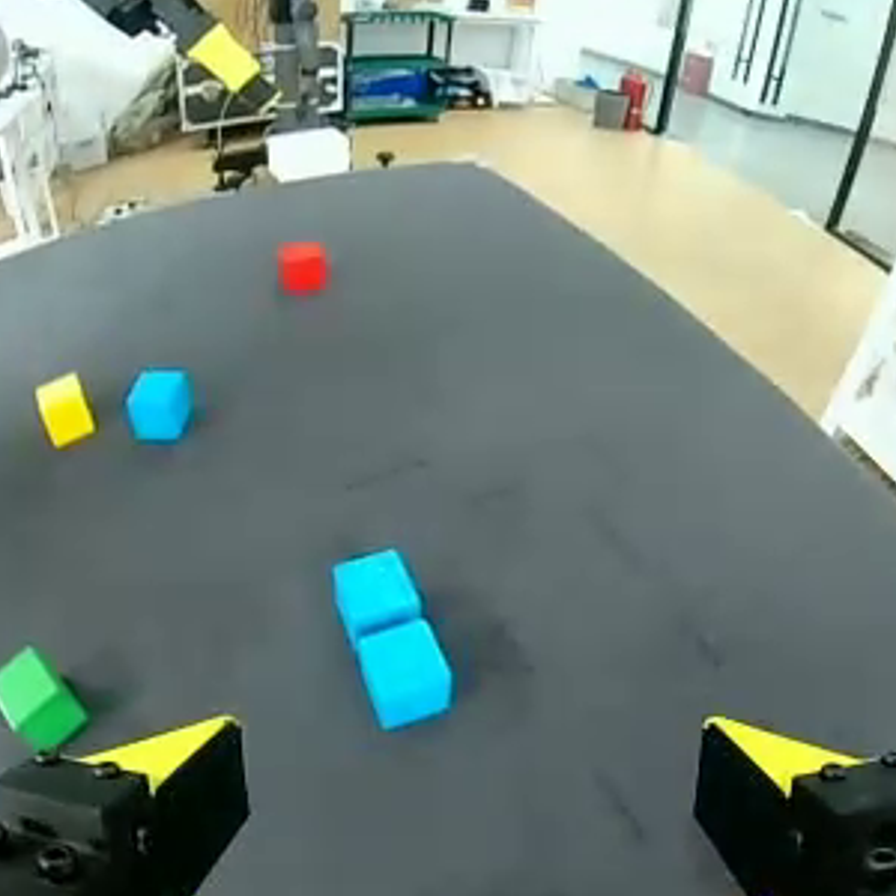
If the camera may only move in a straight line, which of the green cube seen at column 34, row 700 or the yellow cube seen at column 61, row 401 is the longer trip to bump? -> the yellow cube
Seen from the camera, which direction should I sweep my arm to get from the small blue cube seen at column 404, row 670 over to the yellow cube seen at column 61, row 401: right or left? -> left
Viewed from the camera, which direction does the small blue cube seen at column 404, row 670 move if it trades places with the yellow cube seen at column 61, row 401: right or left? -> left
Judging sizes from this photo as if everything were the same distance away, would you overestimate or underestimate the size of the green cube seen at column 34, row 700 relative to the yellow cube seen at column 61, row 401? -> overestimate
